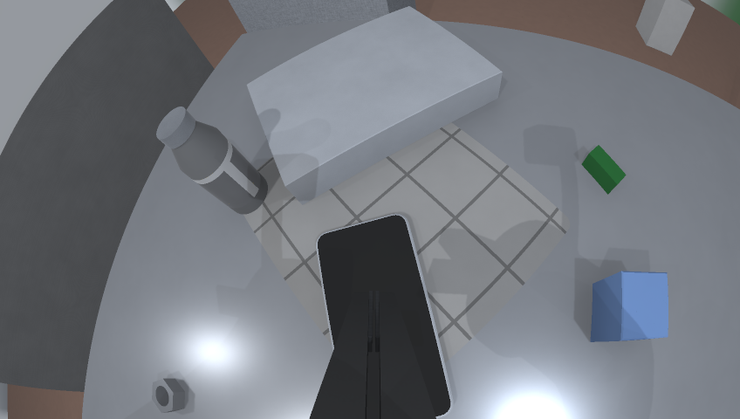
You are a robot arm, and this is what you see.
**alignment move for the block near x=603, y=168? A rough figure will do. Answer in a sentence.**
You point straight at the block near x=603, y=168 after moving 8 in right and 1 in up.

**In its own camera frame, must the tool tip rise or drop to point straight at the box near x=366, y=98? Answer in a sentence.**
In this camera frame, the fingers aim at the box near x=366, y=98 once they move up.

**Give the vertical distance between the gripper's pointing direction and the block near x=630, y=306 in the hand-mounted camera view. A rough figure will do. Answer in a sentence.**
The gripper's vertical error to the block near x=630, y=306, expressed in its own frame, is 1 in down.

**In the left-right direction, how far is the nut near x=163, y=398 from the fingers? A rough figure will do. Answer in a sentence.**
The arm's lateral step to align the jaws with the nut near x=163, y=398 is 8 in left.

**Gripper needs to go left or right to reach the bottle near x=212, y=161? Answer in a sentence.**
In this image, the bottle near x=212, y=161 sits on the gripper's left.

